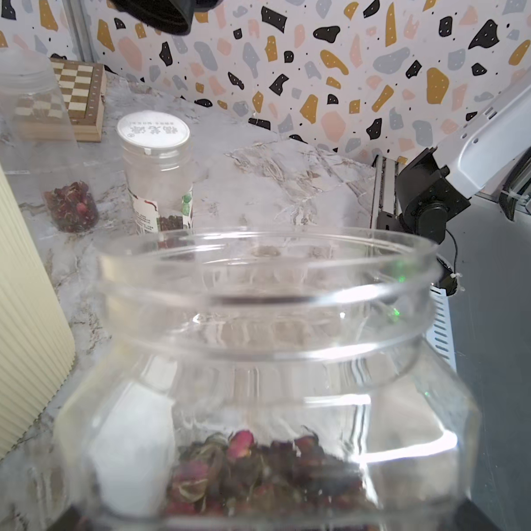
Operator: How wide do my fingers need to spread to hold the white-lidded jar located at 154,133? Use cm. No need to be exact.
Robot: 6
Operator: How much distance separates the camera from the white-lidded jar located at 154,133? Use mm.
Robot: 274
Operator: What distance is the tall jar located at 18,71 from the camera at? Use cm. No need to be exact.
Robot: 27
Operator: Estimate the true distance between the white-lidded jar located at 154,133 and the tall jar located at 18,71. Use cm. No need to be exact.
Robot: 13
